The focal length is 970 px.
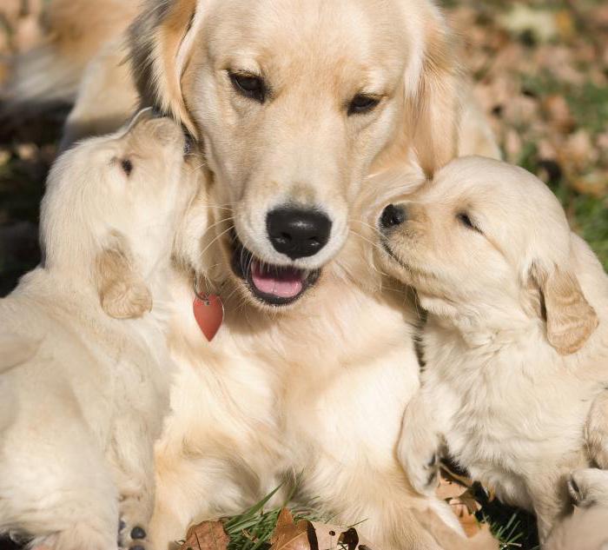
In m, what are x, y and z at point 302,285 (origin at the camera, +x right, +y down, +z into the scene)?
(0.00, 0.03, 3.21)

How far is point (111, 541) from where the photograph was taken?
2.65m

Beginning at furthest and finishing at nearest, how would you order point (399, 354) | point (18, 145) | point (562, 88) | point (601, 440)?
1. point (562, 88)
2. point (18, 145)
3. point (399, 354)
4. point (601, 440)

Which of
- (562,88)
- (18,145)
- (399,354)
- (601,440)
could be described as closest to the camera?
(601,440)

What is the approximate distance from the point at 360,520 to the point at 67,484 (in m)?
1.12

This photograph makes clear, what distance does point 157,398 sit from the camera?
10.1ft

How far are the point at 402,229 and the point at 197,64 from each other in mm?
904

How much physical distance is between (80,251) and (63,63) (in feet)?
7.22

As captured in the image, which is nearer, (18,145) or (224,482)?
(224,482)

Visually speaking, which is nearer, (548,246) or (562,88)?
(548,246)

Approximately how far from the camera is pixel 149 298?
3061 millimetres

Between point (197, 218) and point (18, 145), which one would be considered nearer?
point (197, 218)

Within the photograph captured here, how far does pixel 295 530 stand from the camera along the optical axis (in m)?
3.03

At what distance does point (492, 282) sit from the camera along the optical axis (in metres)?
3.05

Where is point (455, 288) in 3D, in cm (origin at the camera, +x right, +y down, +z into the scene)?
(48, 4, 309)

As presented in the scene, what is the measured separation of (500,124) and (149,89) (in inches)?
116

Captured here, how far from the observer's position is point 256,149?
301cm

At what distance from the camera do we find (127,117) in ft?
13.1

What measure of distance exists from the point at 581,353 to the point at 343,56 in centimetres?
119

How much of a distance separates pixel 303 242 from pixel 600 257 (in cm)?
233

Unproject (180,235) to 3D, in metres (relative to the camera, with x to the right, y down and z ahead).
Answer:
(-0.44, -0.14, 3.43)

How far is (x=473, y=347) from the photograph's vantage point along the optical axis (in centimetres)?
321

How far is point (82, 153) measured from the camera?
3148 mm
